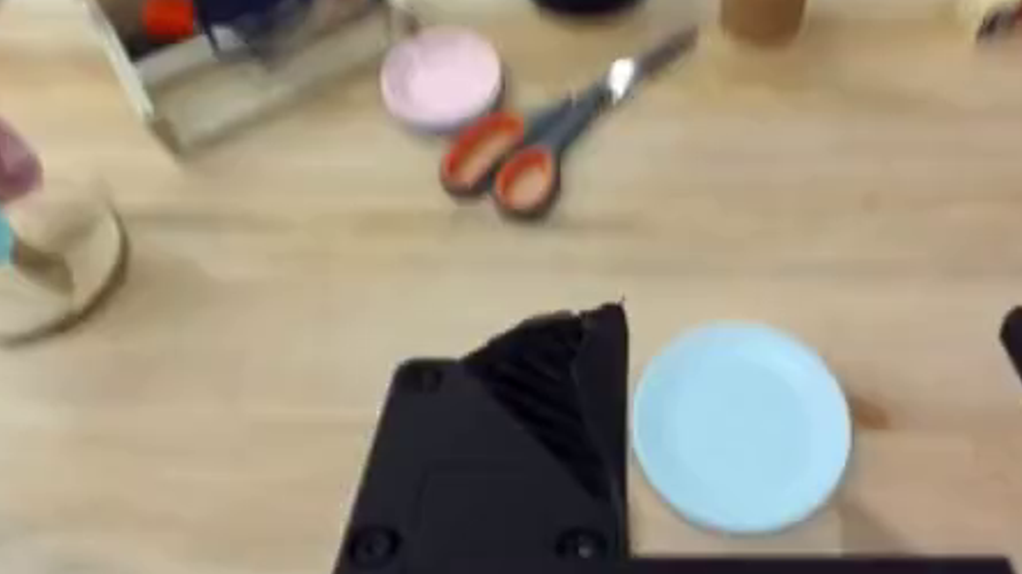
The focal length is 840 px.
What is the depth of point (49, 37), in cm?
60.9
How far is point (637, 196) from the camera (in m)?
0.524
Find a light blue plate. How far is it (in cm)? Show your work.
Position in the image: (738, 425)
Edges: (741, 322), (741, 533)
Size in pixels = 533 − 322 = 211 px
Real size ≈ 11.4 cm
Depth = focal length × real size / size in pixels = 840 × 11.4 / 211 = 45.4 cm
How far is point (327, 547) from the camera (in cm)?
42.1
